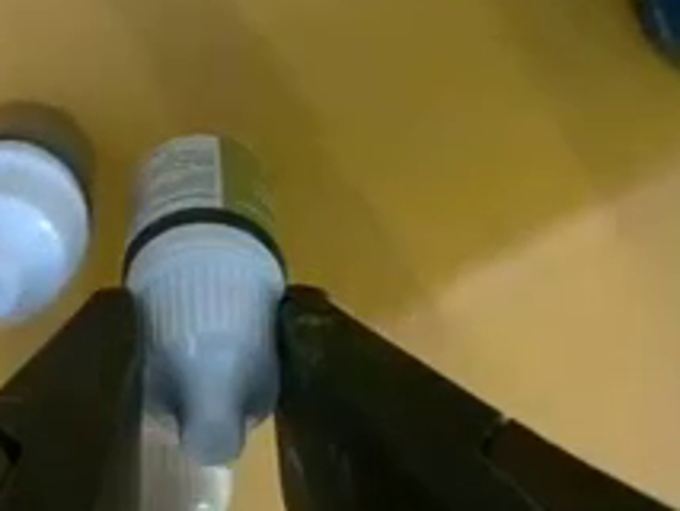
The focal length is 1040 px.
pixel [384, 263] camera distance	15.6 cm.
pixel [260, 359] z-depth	10.0 cm.
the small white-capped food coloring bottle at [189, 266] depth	10.6 cm.
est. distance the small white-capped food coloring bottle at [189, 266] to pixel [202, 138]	3.7 cm.
